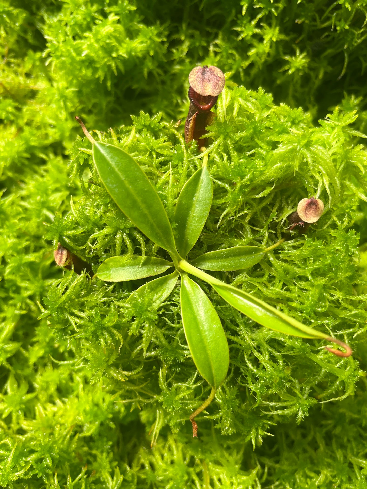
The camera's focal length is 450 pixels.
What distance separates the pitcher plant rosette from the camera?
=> 5.3 in from the camera.
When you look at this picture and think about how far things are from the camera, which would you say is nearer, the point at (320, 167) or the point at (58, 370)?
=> The point at (320, 167) is closer.
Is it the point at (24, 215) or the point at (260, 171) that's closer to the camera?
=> The point at (260, 171), by the look of it.
